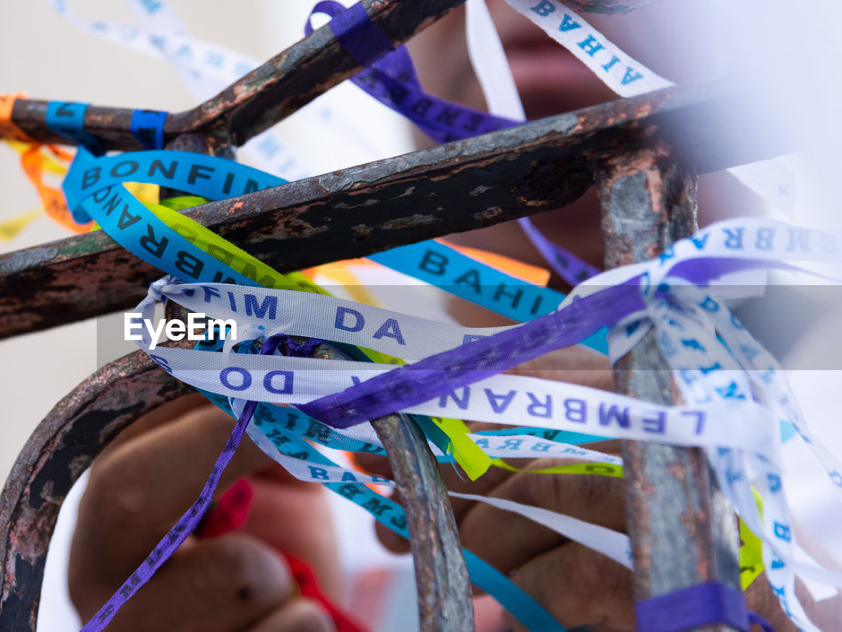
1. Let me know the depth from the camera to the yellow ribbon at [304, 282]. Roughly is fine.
441 mm
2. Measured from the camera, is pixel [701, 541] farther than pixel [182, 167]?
no
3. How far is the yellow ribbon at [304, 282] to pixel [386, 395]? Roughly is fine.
56 mm
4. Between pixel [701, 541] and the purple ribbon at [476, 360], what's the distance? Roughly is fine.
67 mm
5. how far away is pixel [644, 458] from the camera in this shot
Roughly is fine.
374 mm
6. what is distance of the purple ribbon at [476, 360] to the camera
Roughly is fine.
389 mm
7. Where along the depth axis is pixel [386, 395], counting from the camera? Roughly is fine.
397 mm
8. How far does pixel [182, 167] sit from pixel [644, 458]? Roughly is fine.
152 mm
